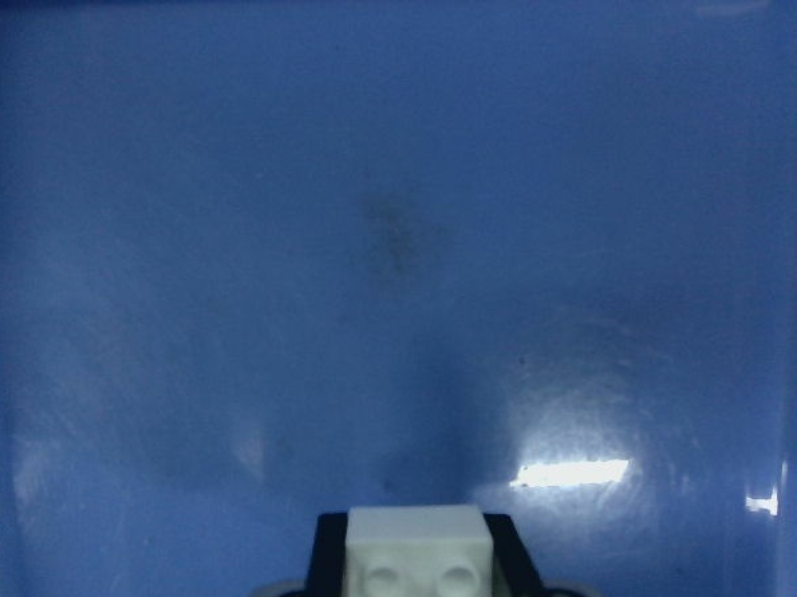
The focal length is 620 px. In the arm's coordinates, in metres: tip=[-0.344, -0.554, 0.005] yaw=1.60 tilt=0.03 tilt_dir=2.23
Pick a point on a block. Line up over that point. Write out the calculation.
Block: at (417, 561)
Spot straight below the gripper: (420, 546)
Gap right in the image ≈ -0.003 m
Gap up in the image ≈ 0.010 m (as if seen from straight overhead; perspective puts the point's pixel below the landing spot)
Image right, in the arm's axes = (cos(yaw), sin(yaw)) = (cos(1.60), sin(1.60)) = (-0.029, 1.000)
Image up, in the arm's axes = (-sin(yaw), cos(yaw)) = (-1.000, -0.029)
Move = gap right × image right + gap up × image up = -0.003 × (-0.029, 1.000) + 0.010 × (-1.000, -0.029) = (-0.010, -0.003) m
New position = tip + move = (-0.344, -0.554) + (-0.010, -0.003) = (-0.354, -0.557) m
Length of the move = √((-0.010)² + (-0.003)²) = 0.010 m
Lined up before the move (within 0.02 m)? 0.010 < 0.02, so yes
